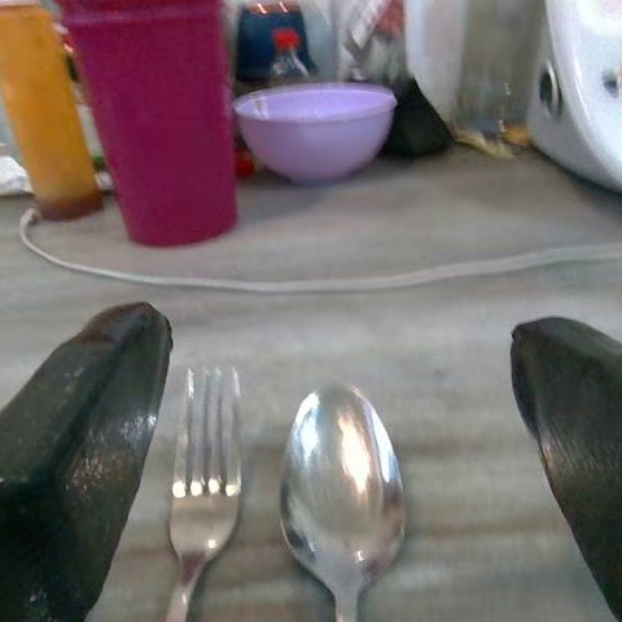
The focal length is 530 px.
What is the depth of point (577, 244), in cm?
32.9
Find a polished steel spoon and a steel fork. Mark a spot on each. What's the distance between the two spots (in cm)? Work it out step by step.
Polished steel spoon: pixel (341, 483), depth: about 16.5 cm
Steel fork: pixel (205, 486), depth: about 18.3 cm
Offset in the image plane: about 4.6 cm
Depth offset = 18.3 - 16.5 = 1.8 cm
Total distance = sqrt(offset in the image plane^2 + depth offset^2) = sqrt(4.6^2 + 1.8^2) = 4.9 cm
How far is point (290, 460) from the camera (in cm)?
17.5
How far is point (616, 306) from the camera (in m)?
0.27
